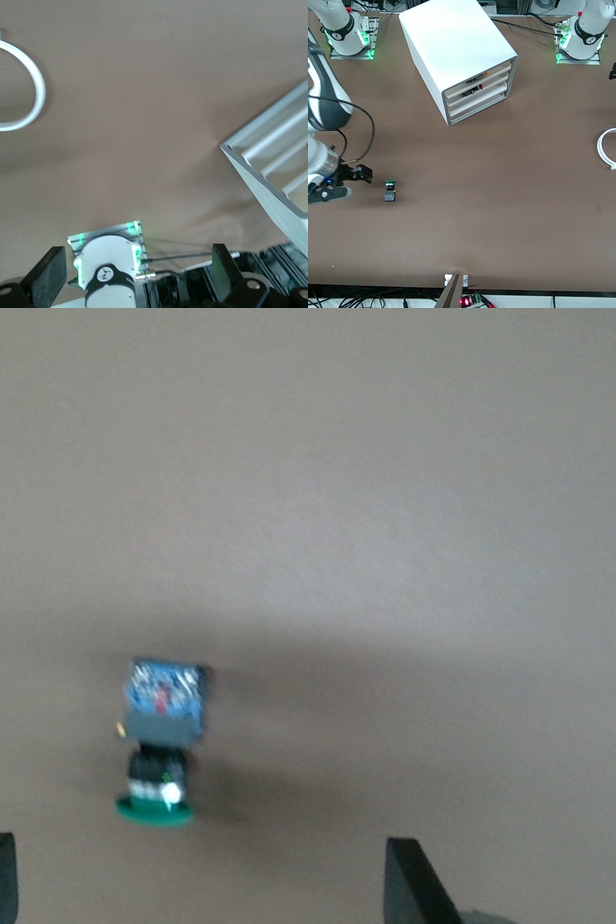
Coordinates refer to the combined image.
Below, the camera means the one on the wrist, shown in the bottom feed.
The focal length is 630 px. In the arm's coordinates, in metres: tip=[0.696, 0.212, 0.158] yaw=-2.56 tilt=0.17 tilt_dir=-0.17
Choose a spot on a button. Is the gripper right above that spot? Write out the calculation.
Button: at (163, 750)
Where the gripper would land: (264, 740)
Offset right in the picture ~ -0.047 m
Offset up in the picture ~ -0.001 m
Picture right, in the arm's axes = (cos(yaw), sin(yaw)) = (cos(-2.56), sin(-2.56)) = (-0.836, -0.549)
Picture up, in the arm's axes = (-sin(yaw), cos(yaw)) = (0.549, -0.836)
Move = offset right * picture right + offset up * picture up = -0.047 * (-0.836, -0.549) + (-0.001) * (0.549, -0.836) = (0.039, 0.027) m
New position = tip + move = (0.696, 0.212) + (0.039, 0.027) = (0.735, 0.239) m
Length of the move = sqrt(0.039**2 + 0.027**2) = 0.047 m
Lined up (within 0.02 m)? 0.047 >= 0.02, so no
